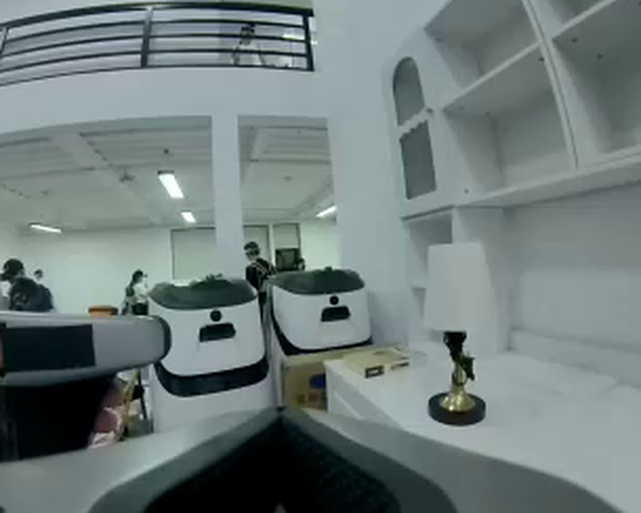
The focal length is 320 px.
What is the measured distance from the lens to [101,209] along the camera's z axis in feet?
14.130

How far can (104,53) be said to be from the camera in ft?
7.283

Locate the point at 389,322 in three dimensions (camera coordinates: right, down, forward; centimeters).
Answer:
(41.1, 38.9, 185.4)

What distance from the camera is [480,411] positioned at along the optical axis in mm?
642

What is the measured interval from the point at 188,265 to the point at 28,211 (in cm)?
292.3

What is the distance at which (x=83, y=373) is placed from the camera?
0.368ft

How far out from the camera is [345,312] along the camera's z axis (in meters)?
1.753

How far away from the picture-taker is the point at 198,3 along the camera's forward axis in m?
2.518

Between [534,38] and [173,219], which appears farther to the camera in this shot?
[173,219]

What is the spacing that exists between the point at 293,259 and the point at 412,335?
3.540 meters

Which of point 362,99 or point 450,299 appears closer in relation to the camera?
point 450,299

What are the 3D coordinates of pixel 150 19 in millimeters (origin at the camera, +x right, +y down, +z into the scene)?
(-1578, -2300, 2355)

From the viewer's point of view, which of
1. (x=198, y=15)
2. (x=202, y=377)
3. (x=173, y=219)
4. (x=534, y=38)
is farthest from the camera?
(x=173, y=219)

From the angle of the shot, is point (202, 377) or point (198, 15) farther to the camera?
point (198, 15)

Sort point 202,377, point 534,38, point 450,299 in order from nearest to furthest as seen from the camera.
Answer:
point 450,299 → point 534,38 → point 202,377

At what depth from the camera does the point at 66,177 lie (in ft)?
11.175

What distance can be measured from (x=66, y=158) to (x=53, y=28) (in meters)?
1.478

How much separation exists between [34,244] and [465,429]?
6422 millimetres

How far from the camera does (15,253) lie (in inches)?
162.52

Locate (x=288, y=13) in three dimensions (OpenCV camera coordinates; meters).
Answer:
(-0.269, -2.554, 2.843)

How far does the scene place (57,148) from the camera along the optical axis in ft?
8.623

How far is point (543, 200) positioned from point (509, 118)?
0.311m

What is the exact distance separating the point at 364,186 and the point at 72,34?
311.4cm
